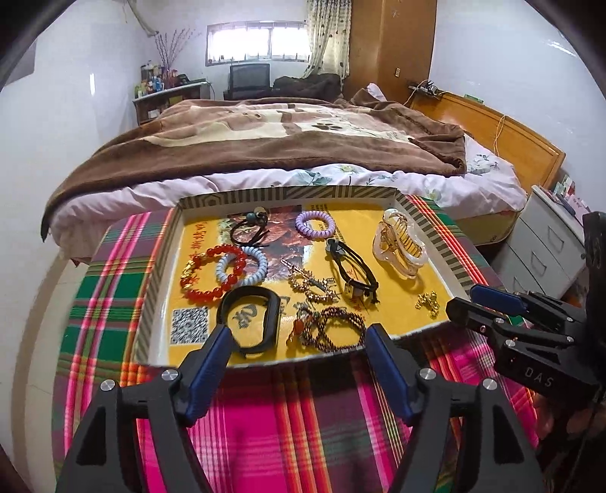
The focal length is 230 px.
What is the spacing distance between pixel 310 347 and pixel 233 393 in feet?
0.242

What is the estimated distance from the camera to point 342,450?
0.129 metres

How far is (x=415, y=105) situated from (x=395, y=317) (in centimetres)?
220.2

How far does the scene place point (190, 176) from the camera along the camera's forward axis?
1.603 ft

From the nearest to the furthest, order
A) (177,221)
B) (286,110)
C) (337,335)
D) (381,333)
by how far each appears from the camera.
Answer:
1. (381,333)
2. (337,335)
3. (177,221)
4. (286,110)

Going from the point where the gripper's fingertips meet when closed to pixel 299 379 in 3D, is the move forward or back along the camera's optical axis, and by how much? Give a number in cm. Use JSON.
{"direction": "forward", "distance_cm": 3.9}

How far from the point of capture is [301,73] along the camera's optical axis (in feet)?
6.181

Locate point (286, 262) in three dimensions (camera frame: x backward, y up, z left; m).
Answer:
(-0.249, 0.003, 0.014)

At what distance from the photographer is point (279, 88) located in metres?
1.793

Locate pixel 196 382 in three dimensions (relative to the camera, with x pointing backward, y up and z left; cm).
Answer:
(-7.3, -4.4, 3.9)

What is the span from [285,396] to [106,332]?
192 millimetres

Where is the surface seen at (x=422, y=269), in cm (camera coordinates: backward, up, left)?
(-25.8, -0.5, -14.9)

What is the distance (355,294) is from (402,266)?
6.5 cm

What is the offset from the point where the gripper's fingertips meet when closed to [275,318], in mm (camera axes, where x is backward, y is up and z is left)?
(-52, -8, 20)

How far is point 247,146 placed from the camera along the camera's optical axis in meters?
0.634

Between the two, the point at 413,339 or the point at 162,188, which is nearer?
the point at 413,339

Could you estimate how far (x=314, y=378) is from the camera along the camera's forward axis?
0.170m

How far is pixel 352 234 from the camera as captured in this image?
290 millimetres

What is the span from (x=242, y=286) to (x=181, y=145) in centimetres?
66.4

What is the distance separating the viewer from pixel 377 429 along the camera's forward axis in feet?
0.460

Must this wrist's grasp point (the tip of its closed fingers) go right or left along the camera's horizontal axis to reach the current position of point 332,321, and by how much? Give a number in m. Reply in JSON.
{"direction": "right", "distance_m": 0.029}

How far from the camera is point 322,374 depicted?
0.567 ft

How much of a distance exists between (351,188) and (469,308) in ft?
0.794

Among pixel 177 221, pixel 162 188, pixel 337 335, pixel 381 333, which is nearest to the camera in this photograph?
pixel 381 333

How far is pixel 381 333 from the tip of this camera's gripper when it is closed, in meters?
0.048

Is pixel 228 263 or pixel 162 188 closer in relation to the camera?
pixel 228 263

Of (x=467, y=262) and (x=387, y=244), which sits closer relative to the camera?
(x=387, y=244)
